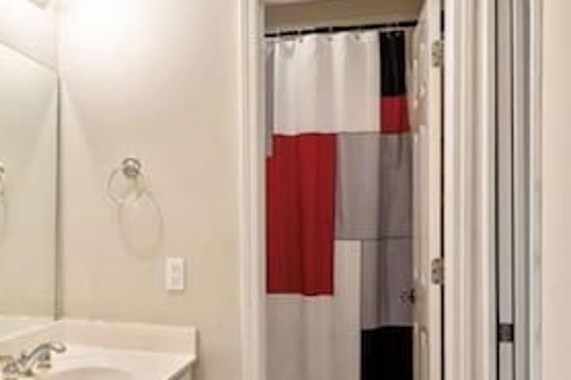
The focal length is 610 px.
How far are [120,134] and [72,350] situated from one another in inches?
33.1

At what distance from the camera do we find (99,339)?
219 centimetres

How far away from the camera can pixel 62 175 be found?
7.51ft

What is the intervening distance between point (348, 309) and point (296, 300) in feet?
0.78

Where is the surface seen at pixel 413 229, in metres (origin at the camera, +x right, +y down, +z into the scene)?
(0.54, 0.18, 2.87)

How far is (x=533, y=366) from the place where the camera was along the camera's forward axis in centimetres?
134

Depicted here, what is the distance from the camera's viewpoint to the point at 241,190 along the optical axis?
2177 millimetres

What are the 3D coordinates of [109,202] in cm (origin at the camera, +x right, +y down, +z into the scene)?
(-68, 5, 226)

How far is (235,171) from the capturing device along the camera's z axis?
2.20m

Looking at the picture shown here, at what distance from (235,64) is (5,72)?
0.81 m

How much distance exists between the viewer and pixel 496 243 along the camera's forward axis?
1971mm

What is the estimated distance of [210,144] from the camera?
222cm

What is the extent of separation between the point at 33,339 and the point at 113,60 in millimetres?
1098

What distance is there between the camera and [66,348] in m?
2.09

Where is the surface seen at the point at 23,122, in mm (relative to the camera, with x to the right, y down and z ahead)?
(-957, -252, 2097)

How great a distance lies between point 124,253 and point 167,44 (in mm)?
802

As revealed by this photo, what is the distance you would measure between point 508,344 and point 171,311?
1.09 m

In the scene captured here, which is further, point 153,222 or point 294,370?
point 294,370

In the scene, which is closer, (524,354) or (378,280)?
(524,354)

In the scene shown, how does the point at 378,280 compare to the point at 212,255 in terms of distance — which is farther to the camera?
the point at 378,280

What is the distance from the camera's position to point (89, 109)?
230 centimetres
